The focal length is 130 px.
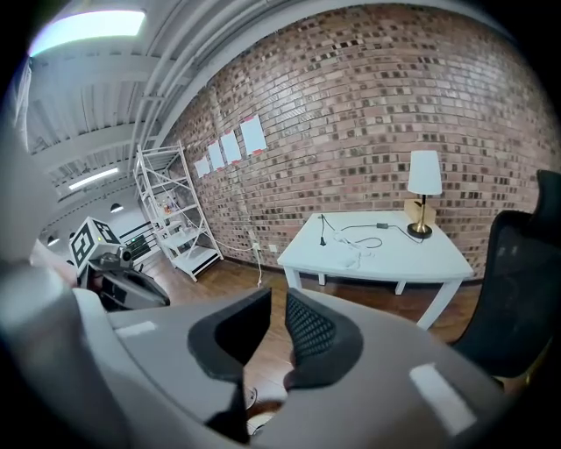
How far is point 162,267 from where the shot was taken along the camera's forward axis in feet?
7.559

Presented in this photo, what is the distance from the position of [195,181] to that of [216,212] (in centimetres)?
57.7

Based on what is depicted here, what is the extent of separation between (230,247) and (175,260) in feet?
4.266

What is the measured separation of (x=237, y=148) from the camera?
1.123 m

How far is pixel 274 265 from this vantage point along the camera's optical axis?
156.1 cm

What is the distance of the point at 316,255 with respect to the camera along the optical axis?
0.554 m

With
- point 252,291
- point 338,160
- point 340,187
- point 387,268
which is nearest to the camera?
point 252,291

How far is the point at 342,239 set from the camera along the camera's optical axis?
0.566 meters

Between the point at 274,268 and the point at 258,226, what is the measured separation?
1.892 ft

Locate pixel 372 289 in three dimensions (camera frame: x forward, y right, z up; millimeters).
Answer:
(998, 866, -618)

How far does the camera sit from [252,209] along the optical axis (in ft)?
4.437

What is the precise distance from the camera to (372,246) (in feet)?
1.625

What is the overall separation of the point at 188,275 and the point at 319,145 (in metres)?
2.553

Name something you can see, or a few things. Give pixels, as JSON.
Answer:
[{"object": "lamp", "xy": [423, 192]}, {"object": "white table", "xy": [412, 256]}]

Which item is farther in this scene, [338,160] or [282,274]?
[282,274]

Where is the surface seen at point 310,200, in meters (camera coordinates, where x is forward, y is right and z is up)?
(1.013, 0.251, 0.181)

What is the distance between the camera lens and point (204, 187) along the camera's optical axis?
5.321 feet

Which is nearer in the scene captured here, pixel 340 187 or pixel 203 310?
pixel 203 310
